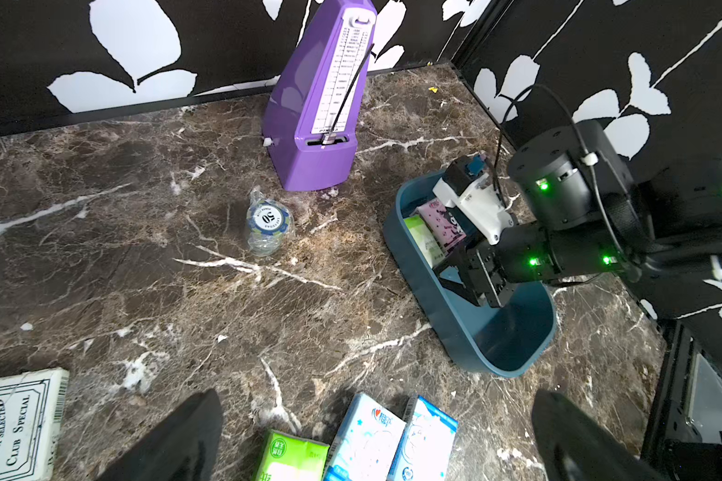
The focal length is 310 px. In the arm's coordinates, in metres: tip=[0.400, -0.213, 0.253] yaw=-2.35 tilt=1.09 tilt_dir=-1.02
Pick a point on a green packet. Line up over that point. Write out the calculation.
Green packet: pixel (293, 461)
Spot straight below the gripper: (276, 429)
Offset right in the picture ≈ 0.016 m
Offset up in the picture ≈ -0.021 m
Picture right, in the arm's axes = (cos(yaw), sin(yaw)) = (cos(-2.35), sin(-2.35)) = (-0.703, -0.711)
Picture up, in the arm's axes = (-sin(yaw), cos(yaw)) = (0.711, -0.703)
Move = offset right * picture right + offset up * picture up = 0.016 * (-0.703, -0.711) + (-0.021) * (0.711, -0.703) = (-0.026, 0.003) m
Target = tip + move = (0.400, -0.213) + (-0.026, 0.003) = (0.374, -0.210) m
Distance to move = sqrt((-0.026)^2 + 0.003^2) = 0.026 m
Lined up to begin with (within 0.02 m)? 0.026 >= 0.02, so no
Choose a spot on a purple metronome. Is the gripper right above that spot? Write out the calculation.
Purple metronome: pixel (311, 114)
Spot straight below the gripper: (276, 429)
Offset right in the picture ≈ -0.022 m, after correcting for the viewing angle (in raw pixels, the point is right of the landing spot)
Offset up in the picture ≈ 0.267 m
Picture right, in the arm's axes = (cos(yaw), sin(yaw)) = (cos(-2.35), sin(-2.35)) = (-0.703, -0.711)
Picture up, in the arm's axes = (-sin(yaw), cos(yaw)) = (0.711, -0.703)
Move = offset right * picture right + offset up * picture up = -0.022 * (-0.703, -0.711) + 0.267 * (0.711, -0.703) = (0.205, -0.172) m
Target = tip + move = (0.400, -0.213) + (0.205, -0.172) = (0.605, -0.385) m
Distance to move = sqrt(0.205^2 + (-0.172)^2) = 0.268 m
Lined up (within 0.02 m)? 0.268 >= 0.02, so no
